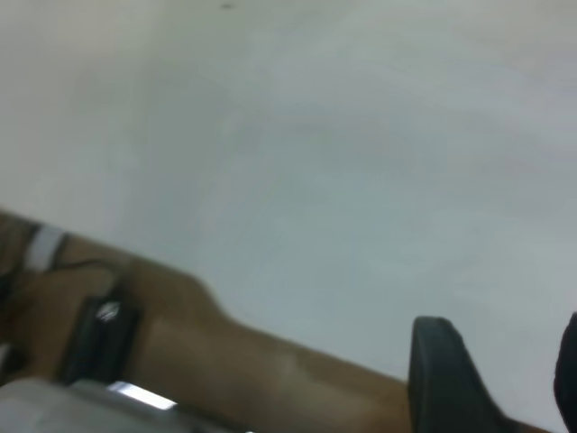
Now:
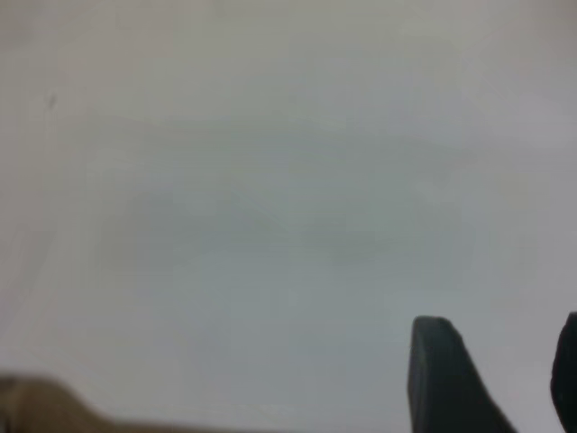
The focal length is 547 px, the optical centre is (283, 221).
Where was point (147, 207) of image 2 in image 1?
[301, 133]
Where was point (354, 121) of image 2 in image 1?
[540, 74]
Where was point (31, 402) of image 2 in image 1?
[174, 297]
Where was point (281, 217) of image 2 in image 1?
[436, 169]
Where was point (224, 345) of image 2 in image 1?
[355, 285]
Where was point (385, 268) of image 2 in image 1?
[539, 244]
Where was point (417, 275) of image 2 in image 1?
[573, 259]
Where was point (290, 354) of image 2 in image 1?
[420, 310]
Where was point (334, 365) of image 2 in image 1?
[463, 331]
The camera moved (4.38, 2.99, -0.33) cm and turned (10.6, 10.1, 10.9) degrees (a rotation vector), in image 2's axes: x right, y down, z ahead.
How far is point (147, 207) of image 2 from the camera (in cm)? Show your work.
Match in image 1: (301, 133)
Lens distortion: small
Corrected for the turn = (301, 133) rotated by (-10.6, -10.1, -10.9) degrees = (197, 242)
Shift in x = 197 - 147 = 50 px
Pixels from centre = 197 - 283 = -86 px
Depth = (focal length × move right - pixels from centre × move ahead) / shift = (547 × 4.38 - (-86) × (-0.33)) / 50 = (2395.86 - 28.38) / 50 = 2367.48 / 50 = 47.3 cm
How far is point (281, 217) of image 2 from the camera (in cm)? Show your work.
Match in image 1: (436, 169)
Lens distortion: small
Corrected for the turn = (436, 169) rotated by (-10.6, -10.1, -10.9) degrees = (333, 252)
Shift in x = 333 - 281 = 52 px
Pixels from centre = 333 - 283 = 50 px
Depth = (focal length × move right - pixels from centre × move ahead) / shift = (547 × 4.38 - 50 × (-0.33)) / 52 = (2395.86 - (-16.5)) / 52 = 2412.36 / 52 = 46.4 cm
